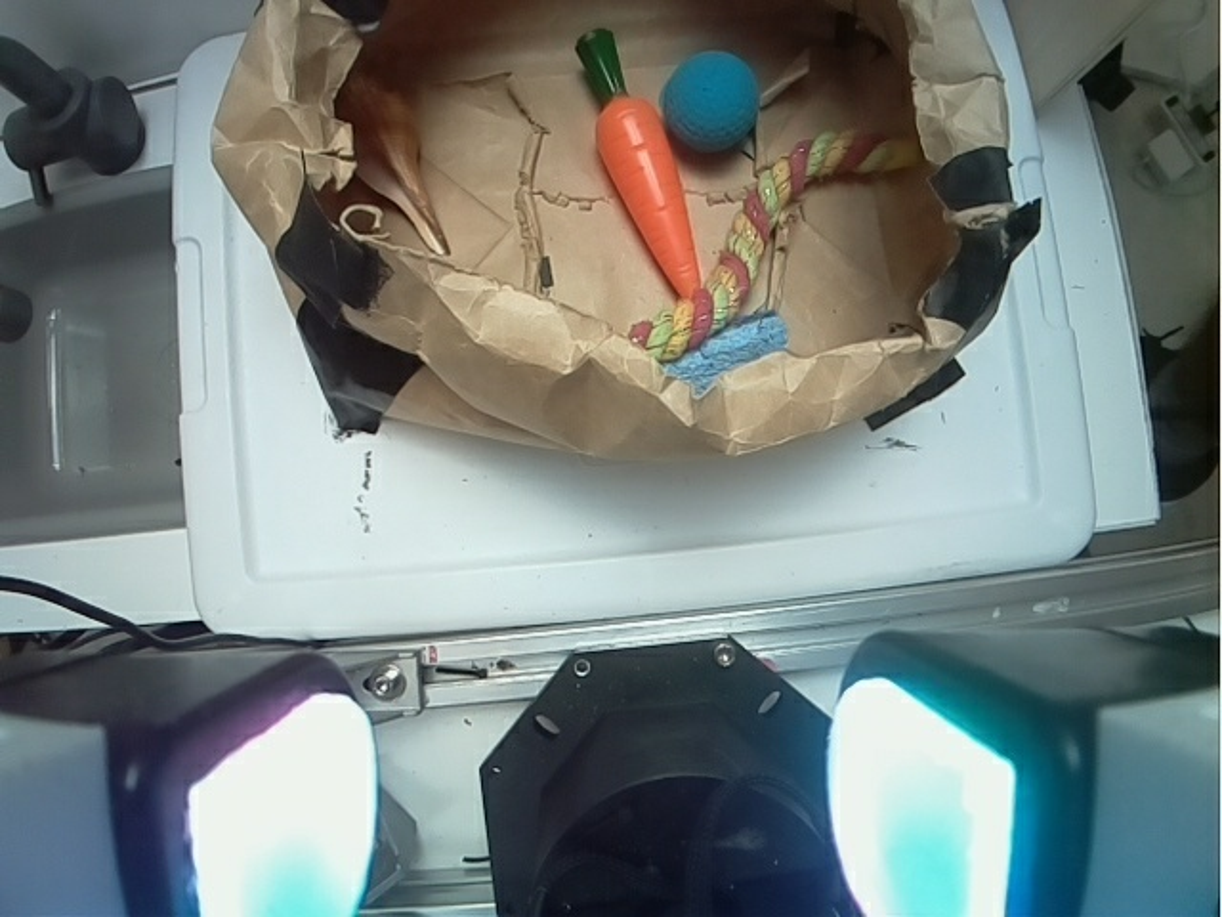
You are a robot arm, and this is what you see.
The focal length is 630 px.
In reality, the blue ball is 4 cm wide.
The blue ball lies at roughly 27 cm from the camera.
